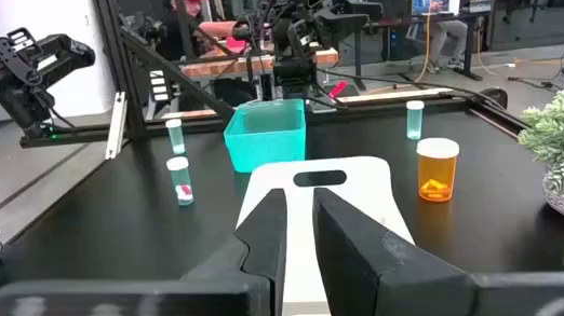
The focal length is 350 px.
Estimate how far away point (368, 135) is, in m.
0.644
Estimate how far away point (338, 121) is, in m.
0.735
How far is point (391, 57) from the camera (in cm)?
411.9
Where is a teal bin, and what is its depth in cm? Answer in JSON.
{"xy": [270, 147], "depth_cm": 52.2}
